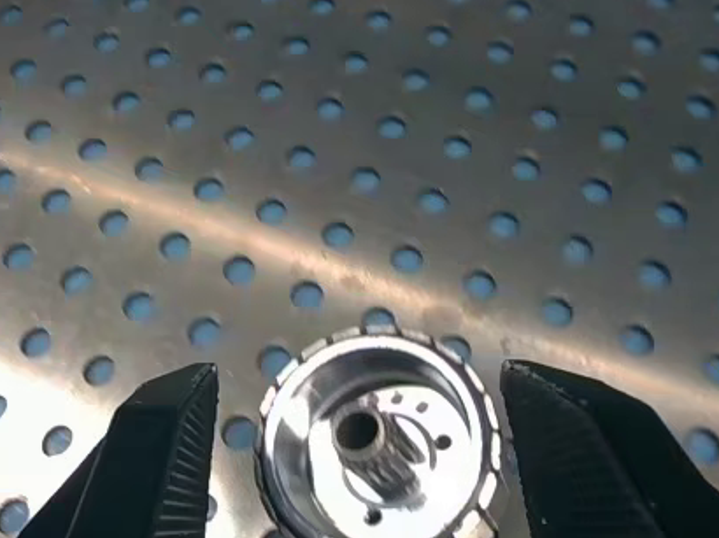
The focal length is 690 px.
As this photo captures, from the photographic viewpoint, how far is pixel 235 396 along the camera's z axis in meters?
0.139

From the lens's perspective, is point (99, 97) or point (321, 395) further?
point (99, 97)

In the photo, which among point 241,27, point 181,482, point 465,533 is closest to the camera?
point 181,482

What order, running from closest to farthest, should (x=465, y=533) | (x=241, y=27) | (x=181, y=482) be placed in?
(x=181, y=482) < (x=465, y=533) < (x=241, y=27)

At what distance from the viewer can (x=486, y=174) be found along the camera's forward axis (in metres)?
0.169

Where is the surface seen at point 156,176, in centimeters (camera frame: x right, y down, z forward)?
(-4.9, -2.3, 16.7)

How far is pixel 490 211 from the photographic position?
164 millimetres

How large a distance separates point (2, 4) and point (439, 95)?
0.413ft

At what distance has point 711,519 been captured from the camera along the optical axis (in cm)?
6.7

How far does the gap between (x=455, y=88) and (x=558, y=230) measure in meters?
0.046

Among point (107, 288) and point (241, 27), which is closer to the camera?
point (107, 288)

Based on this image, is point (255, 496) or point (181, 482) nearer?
point (181, 482)

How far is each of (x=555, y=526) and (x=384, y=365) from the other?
5.2 cm

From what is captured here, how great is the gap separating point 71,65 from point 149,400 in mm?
130

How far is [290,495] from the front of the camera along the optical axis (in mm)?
119

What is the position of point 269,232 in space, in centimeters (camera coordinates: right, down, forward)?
(-2.1, -0.9, 16.1)

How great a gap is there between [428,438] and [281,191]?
0.231 feet

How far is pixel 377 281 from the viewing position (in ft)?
0.507

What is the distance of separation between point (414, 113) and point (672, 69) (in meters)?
0.066

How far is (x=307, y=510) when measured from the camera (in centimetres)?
11.9

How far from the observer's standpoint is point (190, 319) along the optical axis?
0.489ft

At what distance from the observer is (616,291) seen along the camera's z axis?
0.155 meters

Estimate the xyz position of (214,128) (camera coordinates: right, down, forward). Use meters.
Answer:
(-0.036, -0.035, 0.174)
